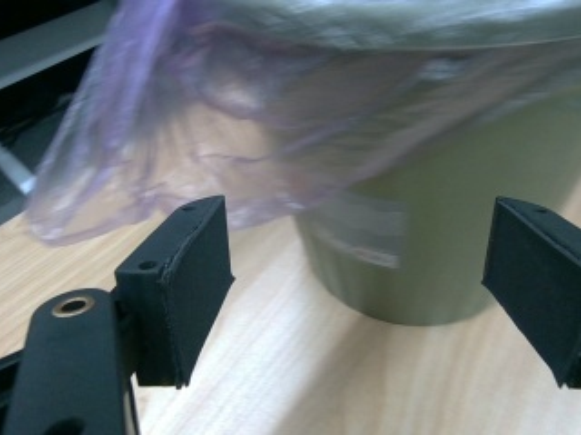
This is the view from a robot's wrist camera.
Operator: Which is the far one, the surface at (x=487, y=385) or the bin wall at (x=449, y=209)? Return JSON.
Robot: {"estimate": "surface at (x=487, y=385)"}
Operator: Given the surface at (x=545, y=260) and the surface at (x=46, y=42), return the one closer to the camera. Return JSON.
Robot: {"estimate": "surface at (x=545, y=260)"}
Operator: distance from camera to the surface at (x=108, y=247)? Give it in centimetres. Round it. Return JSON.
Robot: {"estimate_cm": 34}
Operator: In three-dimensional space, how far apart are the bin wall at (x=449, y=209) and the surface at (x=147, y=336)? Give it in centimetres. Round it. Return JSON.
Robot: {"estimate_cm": 13}
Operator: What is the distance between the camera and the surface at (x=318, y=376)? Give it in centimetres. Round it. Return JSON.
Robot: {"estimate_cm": 23}
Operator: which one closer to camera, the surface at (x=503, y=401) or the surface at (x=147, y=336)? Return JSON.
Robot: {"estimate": "surface at (x=147, y=336)"}
